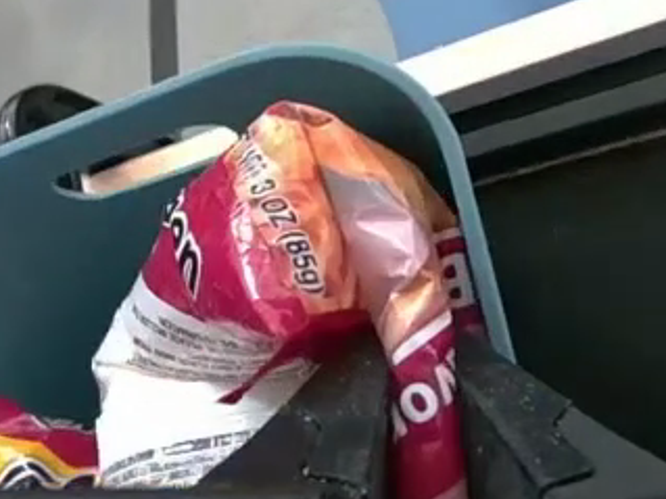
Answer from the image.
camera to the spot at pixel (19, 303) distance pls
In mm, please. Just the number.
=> 188
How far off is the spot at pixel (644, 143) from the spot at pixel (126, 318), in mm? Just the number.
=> 129
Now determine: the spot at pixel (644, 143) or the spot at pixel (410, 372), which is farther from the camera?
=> spot at pixel (644, 143)
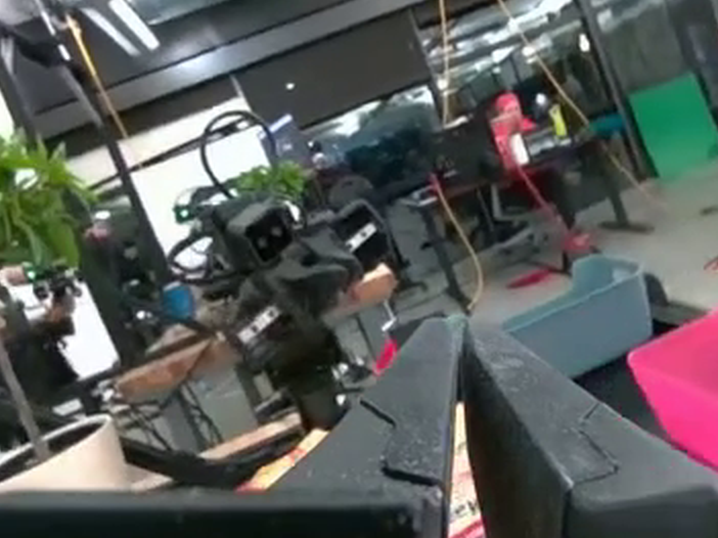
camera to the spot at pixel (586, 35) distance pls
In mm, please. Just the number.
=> 4971
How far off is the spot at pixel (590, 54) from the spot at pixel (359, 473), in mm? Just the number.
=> 5509
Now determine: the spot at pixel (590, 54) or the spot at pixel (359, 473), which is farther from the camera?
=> spot at pixel (590, 54)
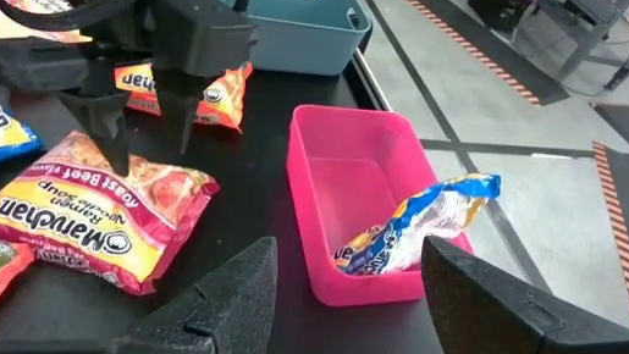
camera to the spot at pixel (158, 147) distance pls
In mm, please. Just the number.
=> 389
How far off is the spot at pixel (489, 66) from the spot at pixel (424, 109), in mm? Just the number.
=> 953
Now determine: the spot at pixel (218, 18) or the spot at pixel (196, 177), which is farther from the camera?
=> spot at pixel (196, 177)
